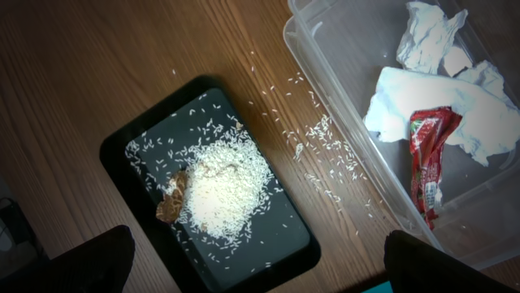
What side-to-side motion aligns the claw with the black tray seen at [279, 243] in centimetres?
2.6cm right or so.

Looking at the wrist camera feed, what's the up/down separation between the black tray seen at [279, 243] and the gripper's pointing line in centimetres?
Should be 20.4cm down.

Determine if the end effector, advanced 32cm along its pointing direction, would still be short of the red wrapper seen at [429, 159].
No.

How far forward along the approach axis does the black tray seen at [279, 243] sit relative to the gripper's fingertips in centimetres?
19.5cm along the approach axis.

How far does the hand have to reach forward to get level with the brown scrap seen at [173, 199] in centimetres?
21.2cm forward.

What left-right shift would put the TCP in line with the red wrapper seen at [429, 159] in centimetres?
About 19.0cm right.

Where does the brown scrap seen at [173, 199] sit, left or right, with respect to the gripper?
From what I can see, left.

